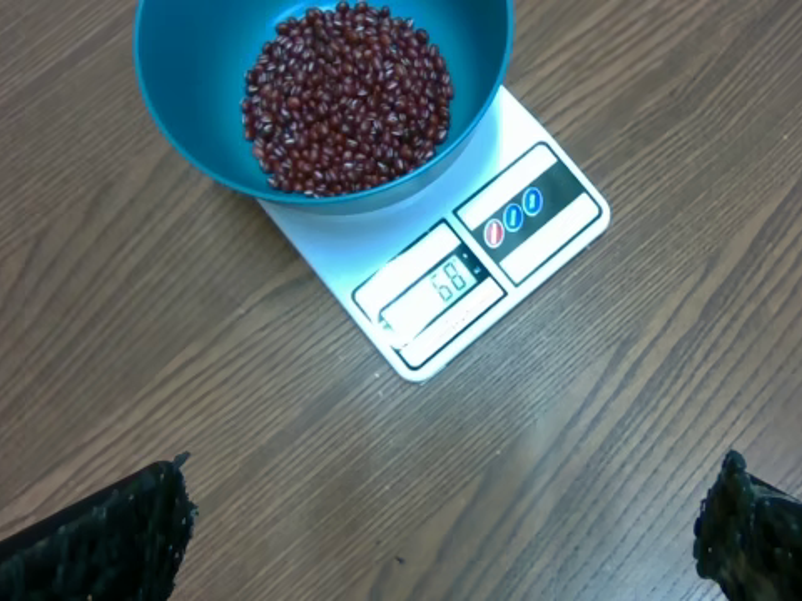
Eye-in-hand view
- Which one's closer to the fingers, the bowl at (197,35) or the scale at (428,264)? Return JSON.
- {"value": "scale"}
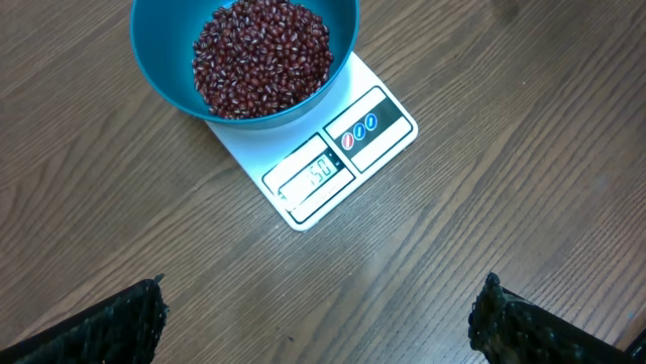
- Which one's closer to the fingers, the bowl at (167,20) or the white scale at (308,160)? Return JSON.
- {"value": "white scale"}
